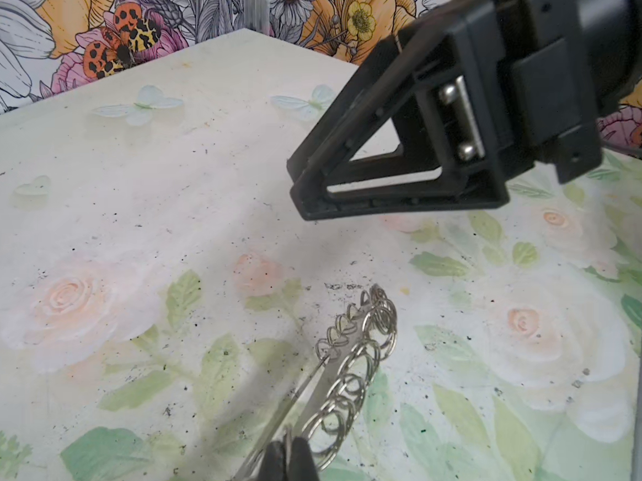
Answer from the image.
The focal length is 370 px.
[request] Is the spot at pixel (426, 263) more remote from the camera than the spot at pixel (394, 402)?
A. Yes B. No
[reply] A
[request] Work out how far the spot at pixel (441, 338) is from the camera's viewpoint.
A. 14.3 centimetres B. 61.2 centimetres C. 29.6 centimetres D. 126.6 centimetres
[reply] C
[request] So how far away from us is the spot at pixel (586, 480) in this picture?
A. 215.2 centimetres B. 49.7 centimetres C. 103.4 centimetres D. 23.9 centimetres
[reply] D
[request] Is the spot at pixel (122, 136) further back in the scene than the spot at pixel (203, 43)?
A. No B. Yes
[reply] A
[request] the depth at the spot at pixel (152, 82)?
A. 55.2 centimetres B. 96.4 centimetres
[reply] A
[request] If you stretched a string from the spot at pixel (203, 43) straight to the spot at pixel (152, 82), how long would it be?
A. 37.1 centimetres B. 17.4 centimetres
[reply] B
